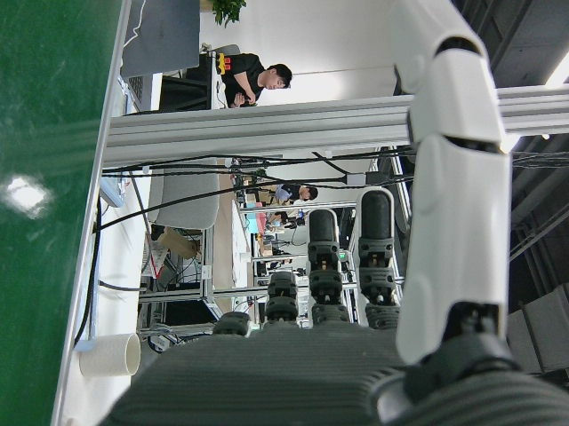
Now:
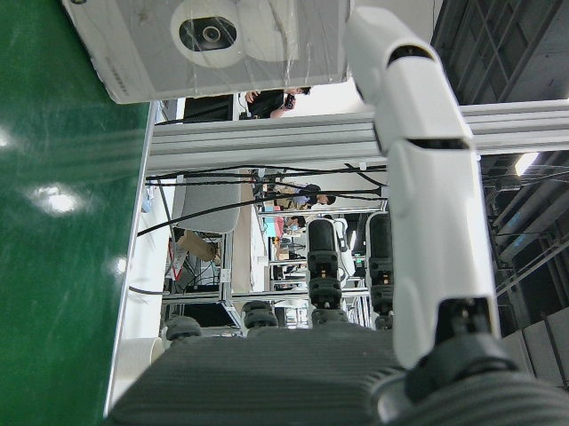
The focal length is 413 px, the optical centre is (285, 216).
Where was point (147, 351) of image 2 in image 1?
[121, 348]
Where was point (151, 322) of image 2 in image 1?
[127, 319]
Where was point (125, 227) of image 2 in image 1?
[80, 214]
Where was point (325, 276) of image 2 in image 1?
moved
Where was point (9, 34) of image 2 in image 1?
out of view
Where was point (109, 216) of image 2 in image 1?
[61, 202]
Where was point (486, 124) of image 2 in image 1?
hidden
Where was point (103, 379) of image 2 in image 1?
[56, 367]
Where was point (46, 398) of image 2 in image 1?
out of view
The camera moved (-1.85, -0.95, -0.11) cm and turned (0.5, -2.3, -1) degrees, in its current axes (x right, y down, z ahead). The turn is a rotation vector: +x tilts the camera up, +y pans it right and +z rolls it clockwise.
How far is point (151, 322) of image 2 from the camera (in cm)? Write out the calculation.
In image 1: (127, 319)
Lens distortion: small
Corrected for the turn = (127, 319) rotated by (-0.5, 2.3, 1) degrees = (144, 319)
Parallax in x = 144 − 151 = -7 px, too small to triangulate
Depth by eye ≈ 109.8 cm
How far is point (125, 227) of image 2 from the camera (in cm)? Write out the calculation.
In image 1: (80, 214)
Lens distortion: small
Corrected for the turn = (80, 214) rotated by (-0.5, 2.3, 1) degrees = (100, 214)
Parallax in x = 100 − 125 = -25 px
Pixels from centre = 100 − 285 = -185 px
Depth = (focal length × move right − pixels from centre × move ahead) ÷ parallax = (413 × (-1.85) − (-185) × (-0.11)) ÷ (-25) = (-764.05 − 20.35) ÷ (-25) = -784.4 ÷ (-25) = 31.4 cm
